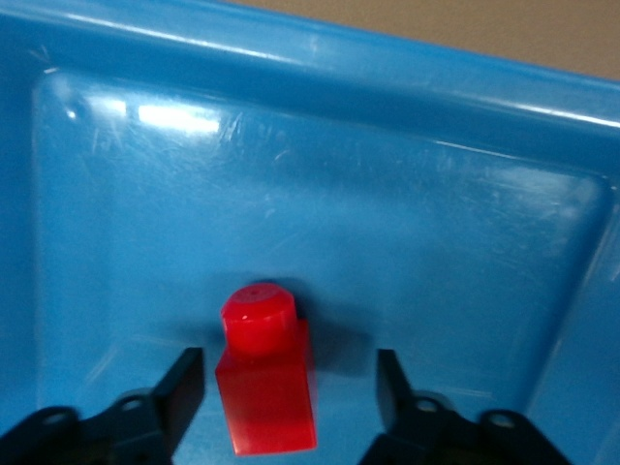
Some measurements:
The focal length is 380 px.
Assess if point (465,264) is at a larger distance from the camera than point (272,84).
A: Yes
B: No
A
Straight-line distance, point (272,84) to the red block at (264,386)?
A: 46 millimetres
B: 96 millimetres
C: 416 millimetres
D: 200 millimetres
B
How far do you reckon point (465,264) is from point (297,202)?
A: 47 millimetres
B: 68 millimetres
B
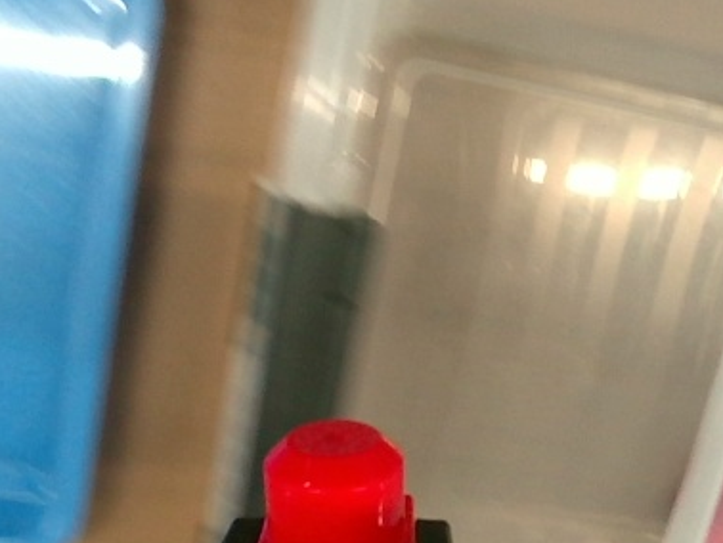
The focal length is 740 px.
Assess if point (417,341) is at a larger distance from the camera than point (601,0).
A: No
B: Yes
B
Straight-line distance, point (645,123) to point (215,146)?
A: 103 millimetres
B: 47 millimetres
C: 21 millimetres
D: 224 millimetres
D
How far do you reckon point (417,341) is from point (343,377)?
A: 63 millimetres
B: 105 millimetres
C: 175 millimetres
C
